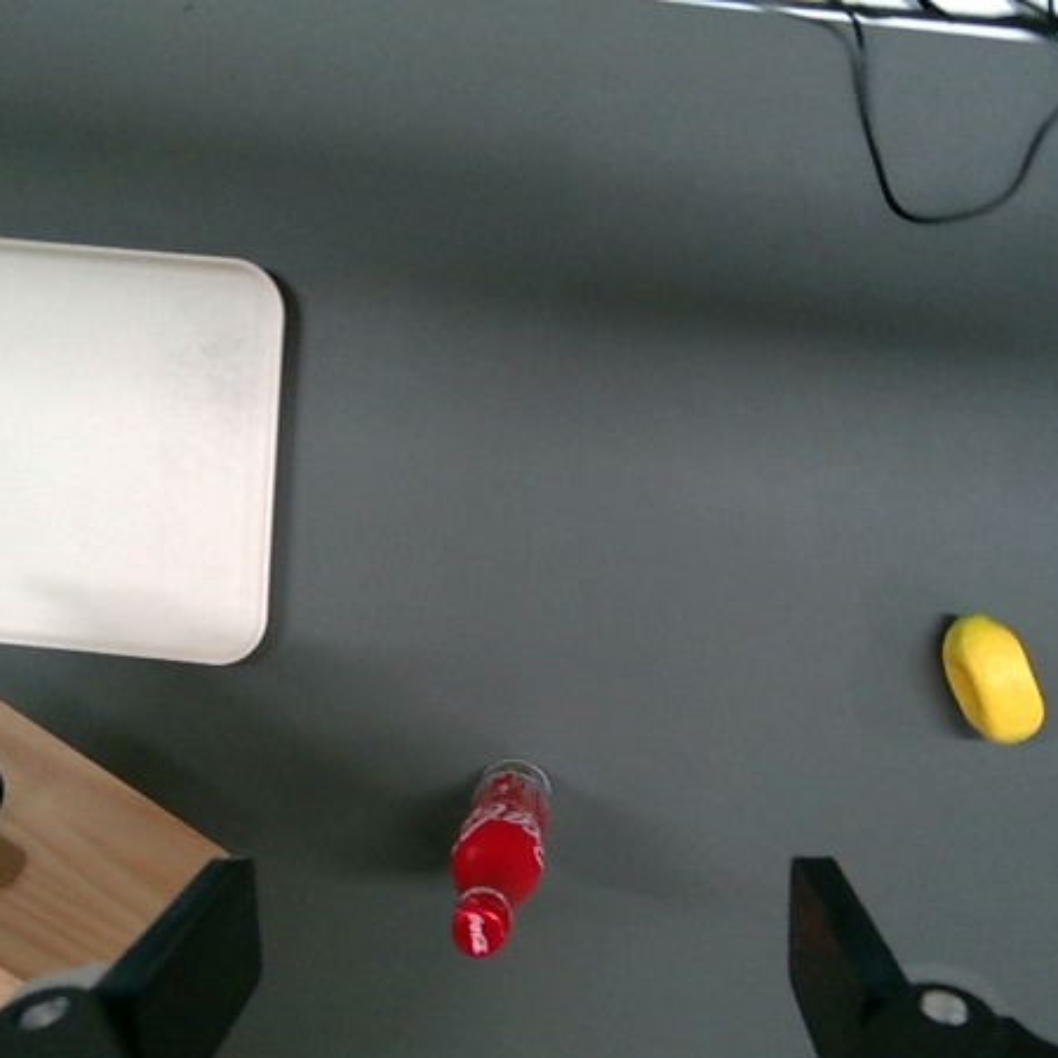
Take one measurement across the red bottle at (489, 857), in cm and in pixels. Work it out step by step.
Physical span ≈ 5.1 cm
Opposite edges: (452, 855), (541, 861)
Apparent span = √((541 − 452)² + (861 − 855)²) = 89 px
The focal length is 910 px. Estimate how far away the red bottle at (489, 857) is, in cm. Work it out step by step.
Depth = focal length × physical span / apparent span = 910 × 5.1 / 89 = 52.1 cm
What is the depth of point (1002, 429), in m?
0.60
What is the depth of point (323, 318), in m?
0.60
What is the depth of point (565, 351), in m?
0.60
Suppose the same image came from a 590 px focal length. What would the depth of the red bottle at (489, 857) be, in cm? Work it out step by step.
Depth = focal length × physical span / apparent span = 590 × 5.1 / 89 = 33.8 cm
